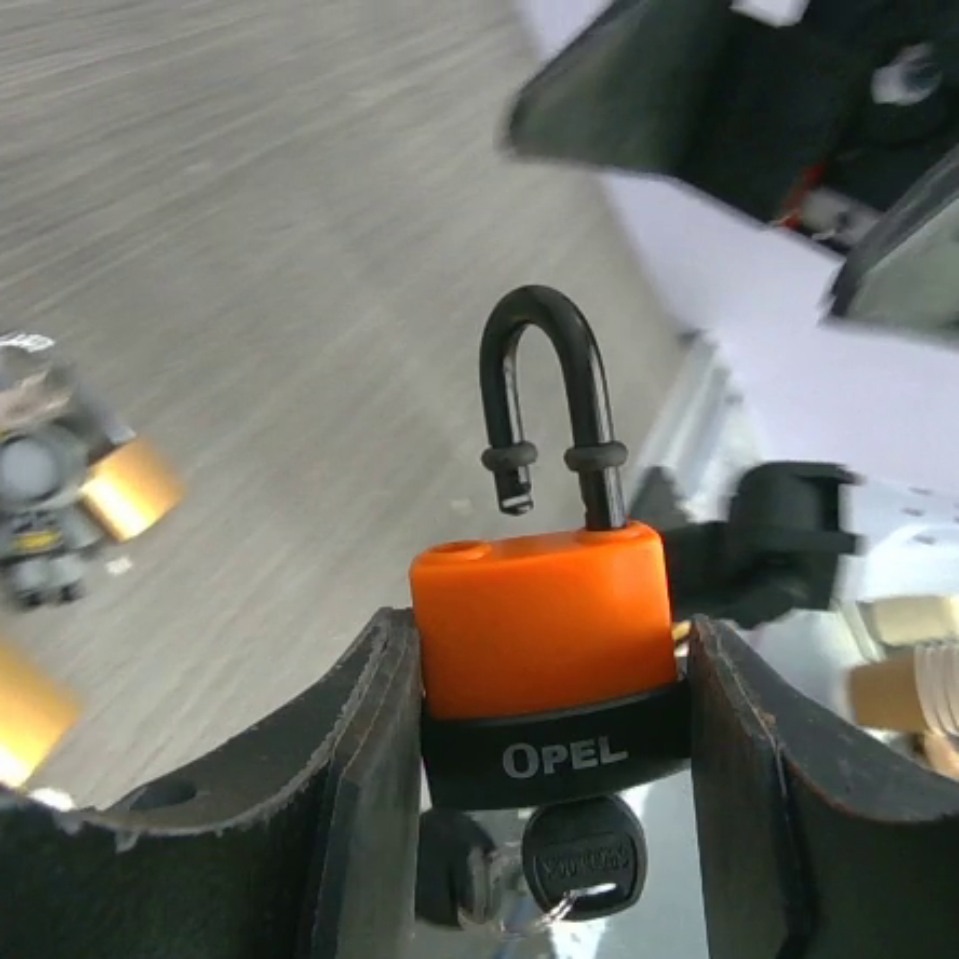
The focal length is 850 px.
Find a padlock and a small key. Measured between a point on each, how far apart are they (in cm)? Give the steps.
Padlock: pixel (558, 700), depth ≈ 13.7 cm
Small key: pixel (582, 847), depth ≈ 14.7 cm
Offset in the image plane ≈ 2.8 cm
Depth offset = 14.7 - 13.7 = 1.0 cm
Total distance = √(offset in the image plane² + depth offset²) = √(2.8² + 1.0²) = 3.0 cm
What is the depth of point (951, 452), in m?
0.798
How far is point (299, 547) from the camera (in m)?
0.351
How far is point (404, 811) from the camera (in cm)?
11.3
